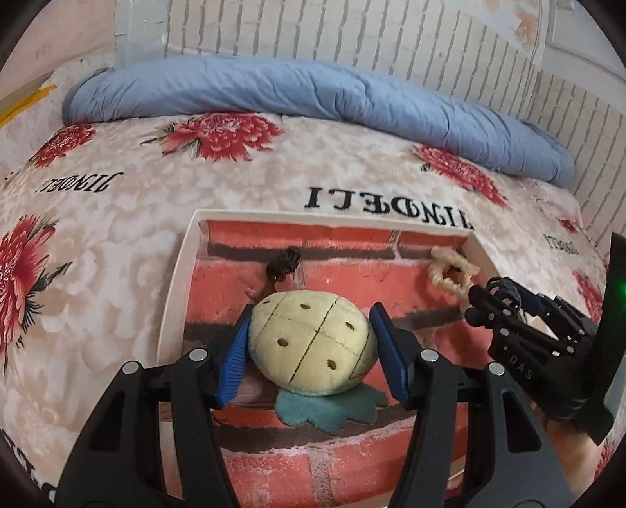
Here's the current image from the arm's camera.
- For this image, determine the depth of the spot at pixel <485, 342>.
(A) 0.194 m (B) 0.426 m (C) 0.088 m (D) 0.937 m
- A
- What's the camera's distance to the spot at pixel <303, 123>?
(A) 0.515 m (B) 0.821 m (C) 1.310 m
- A
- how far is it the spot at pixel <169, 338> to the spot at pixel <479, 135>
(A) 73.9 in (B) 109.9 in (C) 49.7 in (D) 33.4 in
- D
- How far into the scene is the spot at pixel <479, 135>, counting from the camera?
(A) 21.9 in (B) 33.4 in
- A
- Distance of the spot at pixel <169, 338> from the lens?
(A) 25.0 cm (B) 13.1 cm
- B
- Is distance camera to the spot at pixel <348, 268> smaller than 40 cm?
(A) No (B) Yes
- B
